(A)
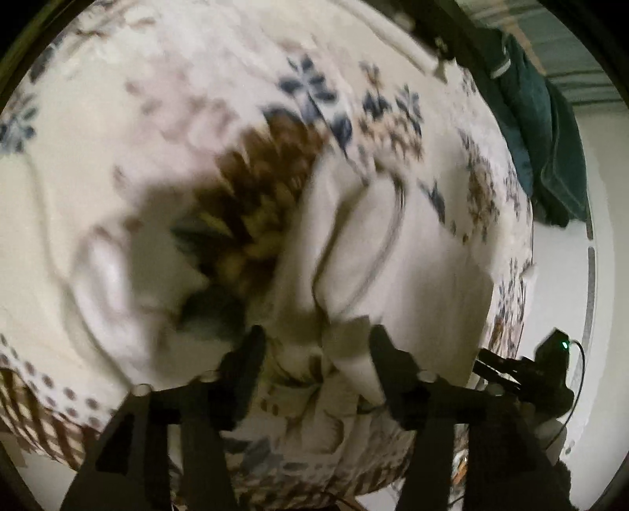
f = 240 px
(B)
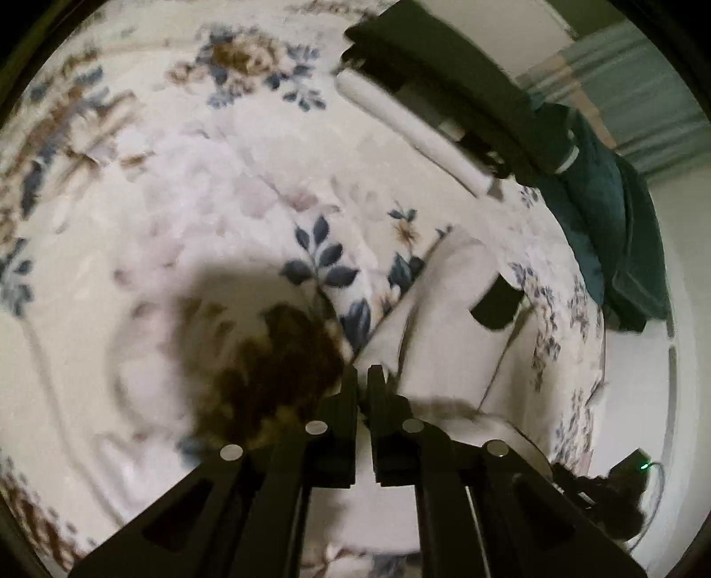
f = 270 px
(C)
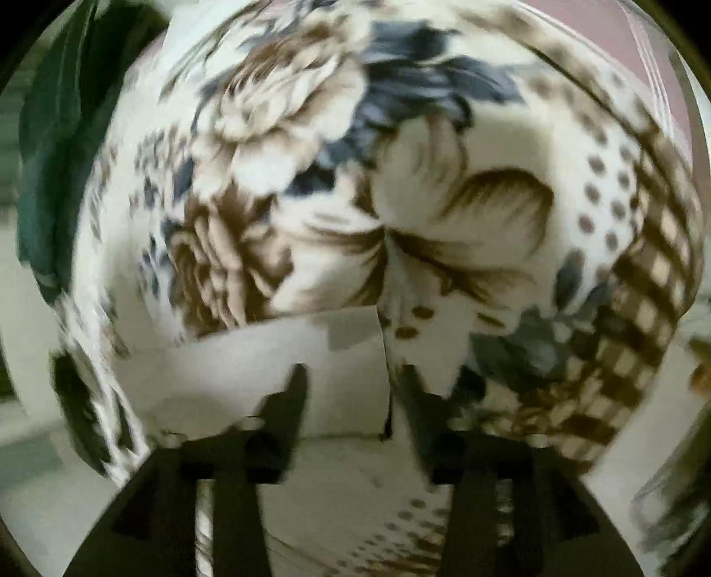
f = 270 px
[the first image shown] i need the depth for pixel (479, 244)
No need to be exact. 35 cm
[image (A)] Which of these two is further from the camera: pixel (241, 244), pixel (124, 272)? pixel (241, 244)
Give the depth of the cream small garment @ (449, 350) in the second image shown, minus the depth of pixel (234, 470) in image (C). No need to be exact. 20 cm
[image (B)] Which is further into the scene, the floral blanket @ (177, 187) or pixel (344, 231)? pixel (344, 231)
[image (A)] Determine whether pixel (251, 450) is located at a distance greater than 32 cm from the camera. no
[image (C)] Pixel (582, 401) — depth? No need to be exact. 11 cm
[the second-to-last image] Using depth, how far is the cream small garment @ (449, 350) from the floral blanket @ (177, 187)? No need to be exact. 28 cm
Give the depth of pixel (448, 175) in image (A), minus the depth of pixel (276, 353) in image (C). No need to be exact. 15 cm
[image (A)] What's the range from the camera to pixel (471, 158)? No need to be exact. 35 cm
